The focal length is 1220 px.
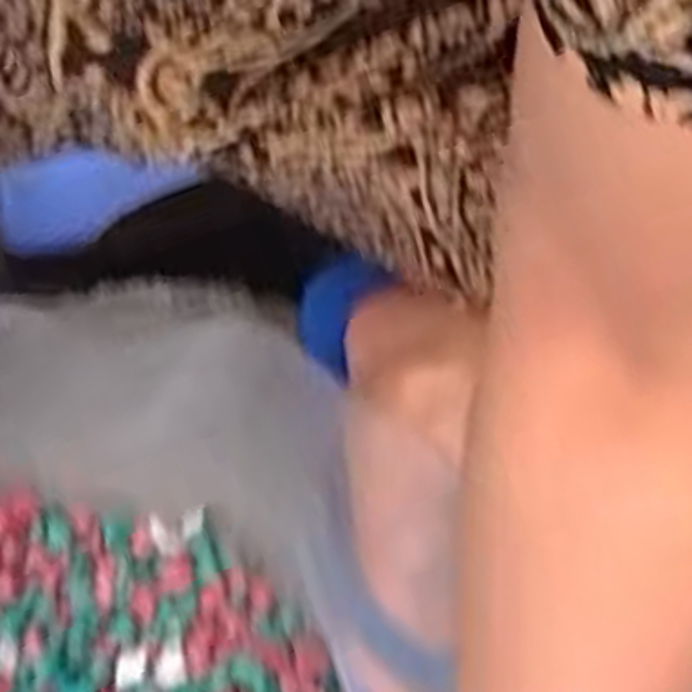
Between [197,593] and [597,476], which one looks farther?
[197,593]

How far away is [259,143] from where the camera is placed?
0.432 meters

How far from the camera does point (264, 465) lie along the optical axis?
0.554 metres

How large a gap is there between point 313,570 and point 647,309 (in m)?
0.310

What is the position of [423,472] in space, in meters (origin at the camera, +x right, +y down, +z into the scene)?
(0.033, 0.055, 0.539)

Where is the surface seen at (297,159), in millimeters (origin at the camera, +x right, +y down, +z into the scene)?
(-17, -65, 424)

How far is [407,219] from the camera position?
0.412m

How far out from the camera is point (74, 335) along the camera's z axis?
0.569m

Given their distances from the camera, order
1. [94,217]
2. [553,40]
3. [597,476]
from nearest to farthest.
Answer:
[553,40] < [597,476] < [94,217]

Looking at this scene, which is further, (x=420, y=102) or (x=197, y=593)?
(x=197, y=593)

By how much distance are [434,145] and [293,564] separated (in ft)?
0.797

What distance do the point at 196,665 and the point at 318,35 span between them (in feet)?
0.942

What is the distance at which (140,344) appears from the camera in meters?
0.568

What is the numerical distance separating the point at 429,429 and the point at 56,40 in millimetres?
208

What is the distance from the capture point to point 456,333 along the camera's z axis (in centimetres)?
49.0

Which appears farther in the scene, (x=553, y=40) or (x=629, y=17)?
(x=553, y=40)

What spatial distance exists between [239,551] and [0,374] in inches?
5.50

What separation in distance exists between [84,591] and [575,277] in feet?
1.125

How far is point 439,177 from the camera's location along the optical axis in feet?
1.250

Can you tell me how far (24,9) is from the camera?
1.270ft

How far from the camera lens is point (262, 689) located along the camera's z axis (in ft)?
1.770

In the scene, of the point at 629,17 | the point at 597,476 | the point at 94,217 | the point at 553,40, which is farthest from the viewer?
the point at 94,217

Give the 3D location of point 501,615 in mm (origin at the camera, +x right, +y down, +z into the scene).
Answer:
(39, 69, 321)
